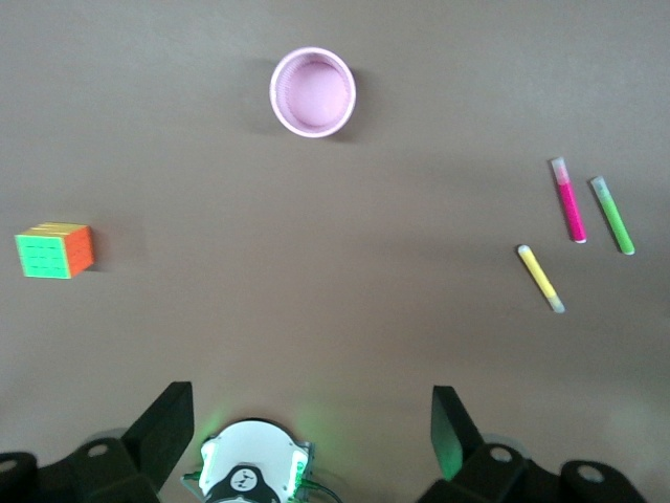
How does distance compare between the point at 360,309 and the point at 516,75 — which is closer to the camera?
the point at 516,75

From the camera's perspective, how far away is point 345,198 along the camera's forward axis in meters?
0.566

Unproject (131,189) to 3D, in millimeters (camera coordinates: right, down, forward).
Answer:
(-287, -93, 560)

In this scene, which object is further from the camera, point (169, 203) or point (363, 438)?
point (363, 438)

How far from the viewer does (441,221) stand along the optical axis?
57.9 cm

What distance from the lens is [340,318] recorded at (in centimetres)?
63.5

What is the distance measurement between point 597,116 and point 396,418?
0.555m

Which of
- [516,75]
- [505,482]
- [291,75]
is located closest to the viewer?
[505,482]

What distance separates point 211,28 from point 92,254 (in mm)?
360

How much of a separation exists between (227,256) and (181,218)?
0.083 m

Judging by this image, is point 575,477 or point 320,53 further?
point 320,53

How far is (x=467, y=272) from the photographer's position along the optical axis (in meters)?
0.608

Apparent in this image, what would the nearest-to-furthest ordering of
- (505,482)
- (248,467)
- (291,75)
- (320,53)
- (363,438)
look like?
1. (505,482)
2. (320,53)
3. (291,75)
4. (248,467)
5. (363,438)

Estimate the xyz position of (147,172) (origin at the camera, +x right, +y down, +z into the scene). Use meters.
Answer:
(-0.261, -0.114, 0.552)

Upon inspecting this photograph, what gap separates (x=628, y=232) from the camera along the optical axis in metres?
0.585

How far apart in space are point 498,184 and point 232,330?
45.3 centimetres

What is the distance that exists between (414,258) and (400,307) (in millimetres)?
84

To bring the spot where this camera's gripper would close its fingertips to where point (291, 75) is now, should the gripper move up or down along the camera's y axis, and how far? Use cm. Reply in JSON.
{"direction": "up", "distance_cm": 27.2}

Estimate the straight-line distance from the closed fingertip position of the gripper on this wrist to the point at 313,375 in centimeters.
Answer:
53.0

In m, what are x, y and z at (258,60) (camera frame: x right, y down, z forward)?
(-0.100, -0.243, 0.502)

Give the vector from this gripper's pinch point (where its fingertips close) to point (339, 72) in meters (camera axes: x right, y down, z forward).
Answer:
(0.012, -0.281, 0.320)

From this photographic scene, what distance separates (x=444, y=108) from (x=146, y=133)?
1.289ft

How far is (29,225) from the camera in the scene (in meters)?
0.579

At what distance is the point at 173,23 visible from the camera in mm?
487

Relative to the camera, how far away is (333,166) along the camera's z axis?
0.550 meters

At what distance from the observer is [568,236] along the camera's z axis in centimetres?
58.7

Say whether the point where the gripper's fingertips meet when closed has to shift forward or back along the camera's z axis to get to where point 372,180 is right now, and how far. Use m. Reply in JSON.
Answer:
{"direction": "forward", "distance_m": 0.393}
